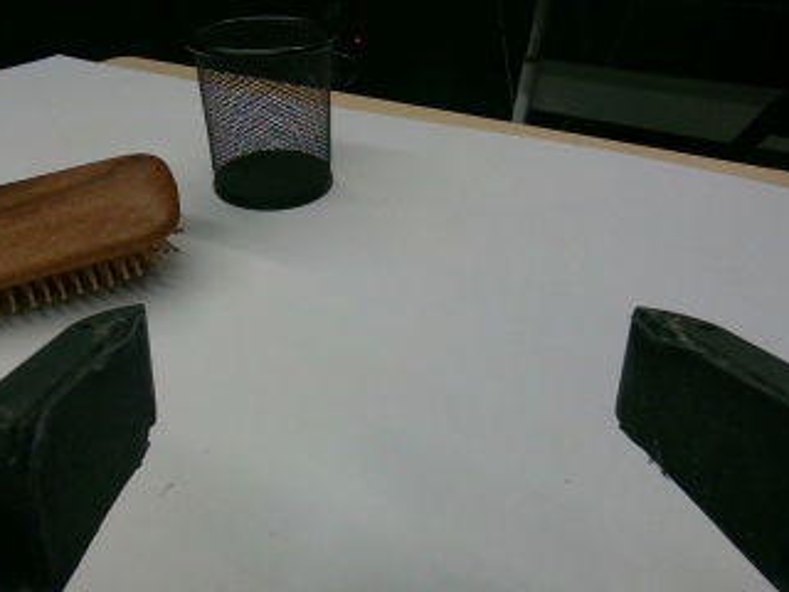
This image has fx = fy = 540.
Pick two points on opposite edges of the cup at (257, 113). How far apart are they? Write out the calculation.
Actual span ≈ 7.4 cm
Edges: (205, 113), (329, 113)
Span in pixels = 329 − 205 = 124 px
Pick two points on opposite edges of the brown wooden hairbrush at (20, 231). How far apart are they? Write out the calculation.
Actual span ≈ 6.5 cm
Edges: (8, 183), (39, 305)
Span in pixels = √((39 − 8)² + (305 − 183)²) = 126 px
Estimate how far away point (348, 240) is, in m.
0.318
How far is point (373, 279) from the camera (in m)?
0.287
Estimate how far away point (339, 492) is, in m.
0.189
